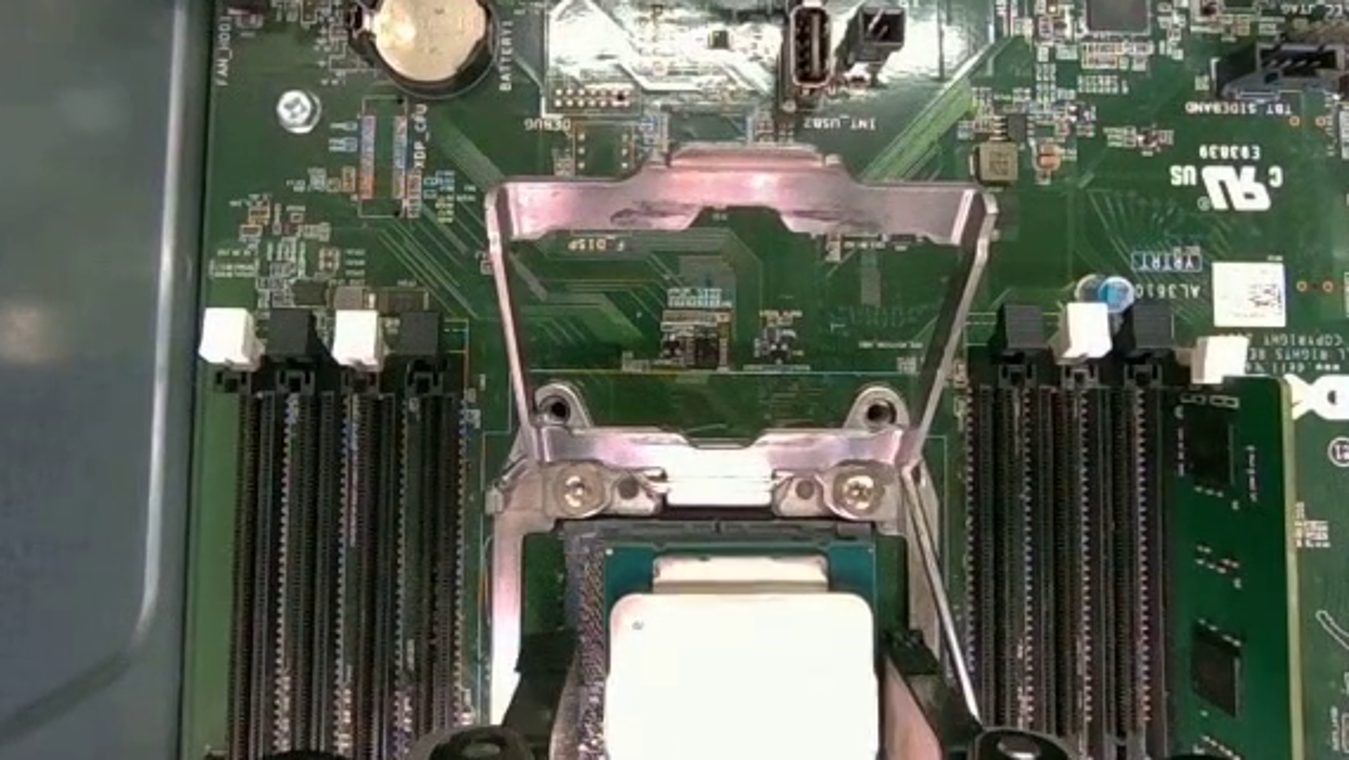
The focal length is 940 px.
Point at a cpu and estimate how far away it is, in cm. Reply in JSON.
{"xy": [739, 699], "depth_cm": 13.6}
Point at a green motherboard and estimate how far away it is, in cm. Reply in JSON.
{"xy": [704, 13], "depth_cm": 16.8}
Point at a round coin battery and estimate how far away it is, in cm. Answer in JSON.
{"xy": [424, 24], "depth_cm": 16.1}
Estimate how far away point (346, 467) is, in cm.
15.8
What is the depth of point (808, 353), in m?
0.163
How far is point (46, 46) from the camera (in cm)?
12.6
